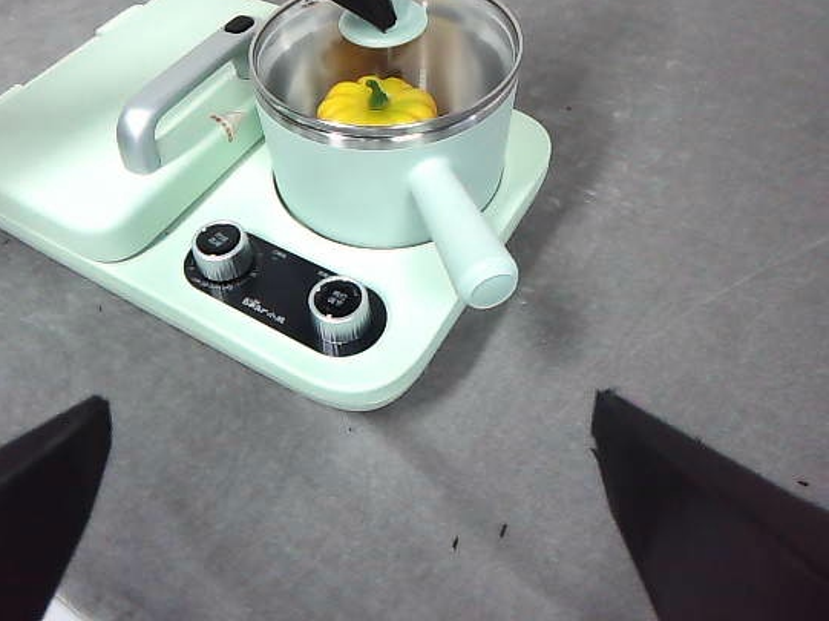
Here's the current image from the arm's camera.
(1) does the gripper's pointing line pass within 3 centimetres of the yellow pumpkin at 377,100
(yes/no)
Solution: Yes
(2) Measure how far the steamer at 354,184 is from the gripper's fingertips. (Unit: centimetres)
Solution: 26.6 centimetres
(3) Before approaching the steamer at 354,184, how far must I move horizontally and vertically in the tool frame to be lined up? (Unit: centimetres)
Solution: Right 0.2 centimetres, then down 3.1 centimetres
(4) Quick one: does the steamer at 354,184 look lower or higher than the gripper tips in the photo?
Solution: Higher
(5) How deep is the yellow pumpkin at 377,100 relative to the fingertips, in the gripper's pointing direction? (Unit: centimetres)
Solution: 32.4 centimetres
